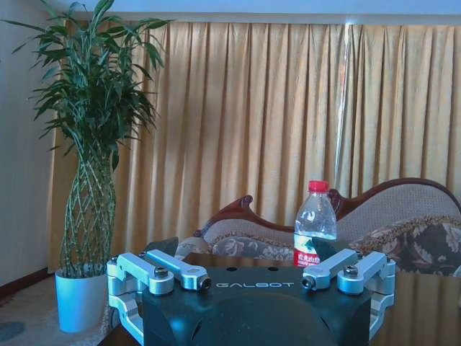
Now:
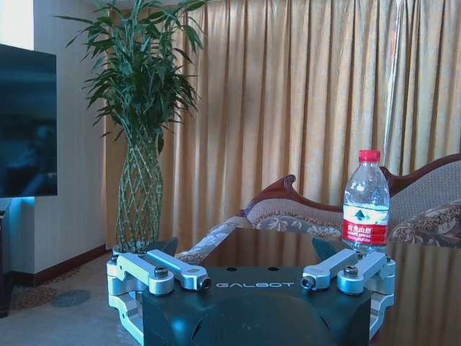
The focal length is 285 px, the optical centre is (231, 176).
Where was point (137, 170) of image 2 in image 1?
[88, 187]
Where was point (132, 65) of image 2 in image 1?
[88, 78]
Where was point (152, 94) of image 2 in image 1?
[108, 109]
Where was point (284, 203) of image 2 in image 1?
[241, 224]
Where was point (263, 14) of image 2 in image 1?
[224, 39]
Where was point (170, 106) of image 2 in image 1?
[127, 122]
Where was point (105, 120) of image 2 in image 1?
[55, 133]
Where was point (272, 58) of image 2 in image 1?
[232, 80]
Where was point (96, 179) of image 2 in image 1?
[40, 196]
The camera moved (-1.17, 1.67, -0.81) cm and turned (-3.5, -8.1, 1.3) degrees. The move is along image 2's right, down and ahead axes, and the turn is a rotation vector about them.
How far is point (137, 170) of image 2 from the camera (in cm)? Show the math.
Same point in image 1: (88, 187)
Lens distortion: small
Without the rotation = (88, 187) rotated by (3.5, 8.1, -1.3) degrees = (136, 172)
Shift in y = 172 - 170 = 2 px, too small to triangulate
Depth by eye ≈ 193.1 cm
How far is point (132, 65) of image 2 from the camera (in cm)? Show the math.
Same point in image 1: (88, 78)
Lens distortion: small
Without the rotation = (88, 78) rotated by (3.5, 8.1, -1.3) degrees = (131, 67)
Shift in y = 67 - 65 = 2 px, too small to triangulate
Depth by eye ≈ 180.5 cm
